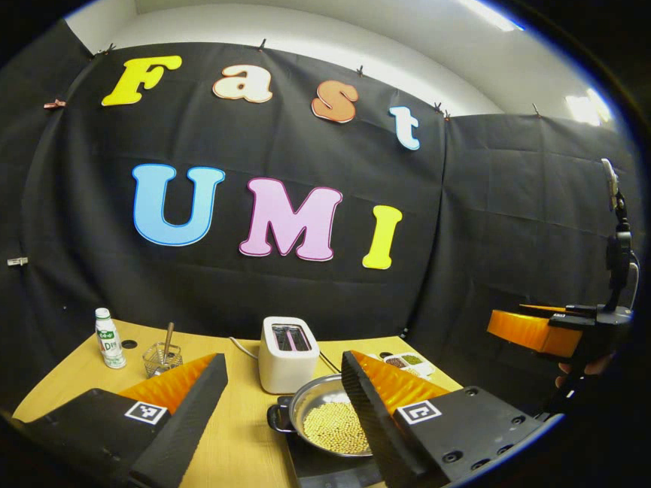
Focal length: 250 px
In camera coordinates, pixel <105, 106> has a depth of 50.9cm.
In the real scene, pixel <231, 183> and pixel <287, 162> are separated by 23.2cm, point to point.
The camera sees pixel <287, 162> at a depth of 85.8cm.
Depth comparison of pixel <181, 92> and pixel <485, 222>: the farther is pixel <485, 222>.
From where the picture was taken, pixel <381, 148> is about 100.5cm away.
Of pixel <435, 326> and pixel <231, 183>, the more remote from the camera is pixel <435, 326>.
